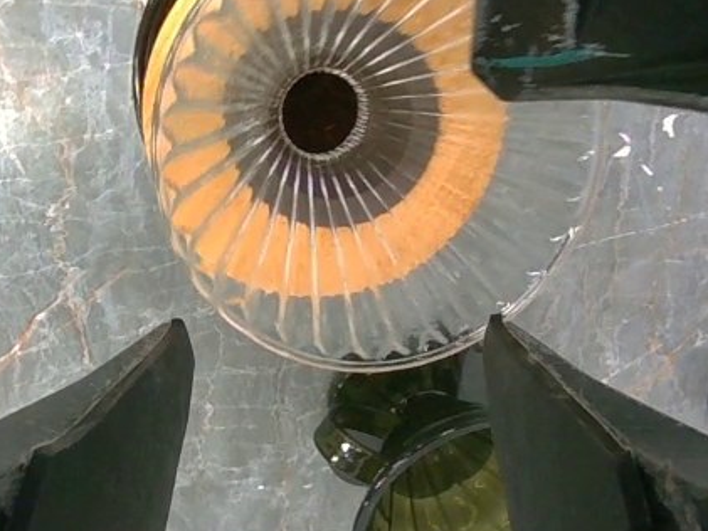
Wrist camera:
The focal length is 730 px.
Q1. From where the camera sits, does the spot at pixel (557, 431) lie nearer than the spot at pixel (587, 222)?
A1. yes

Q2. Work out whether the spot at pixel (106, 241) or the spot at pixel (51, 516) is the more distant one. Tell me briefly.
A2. The spot at pixel (106, 241), by depth.

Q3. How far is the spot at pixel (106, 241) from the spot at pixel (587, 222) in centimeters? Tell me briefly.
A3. approx 21.7 cm

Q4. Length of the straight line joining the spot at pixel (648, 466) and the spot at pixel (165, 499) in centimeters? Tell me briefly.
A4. 8.3 cm or so.

